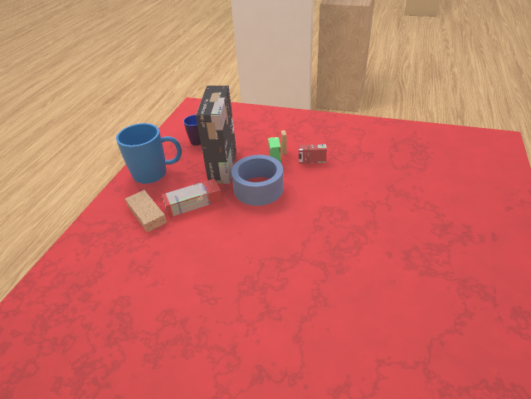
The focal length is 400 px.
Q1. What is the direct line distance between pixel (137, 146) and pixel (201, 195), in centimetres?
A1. 15.7 cm

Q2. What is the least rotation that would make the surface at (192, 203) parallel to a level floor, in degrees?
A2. 89°

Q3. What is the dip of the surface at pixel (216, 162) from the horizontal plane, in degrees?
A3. 90°

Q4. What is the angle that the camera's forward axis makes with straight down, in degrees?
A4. 48°

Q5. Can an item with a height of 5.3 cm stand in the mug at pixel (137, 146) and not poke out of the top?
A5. yes

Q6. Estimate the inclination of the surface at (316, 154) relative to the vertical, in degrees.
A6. 1°

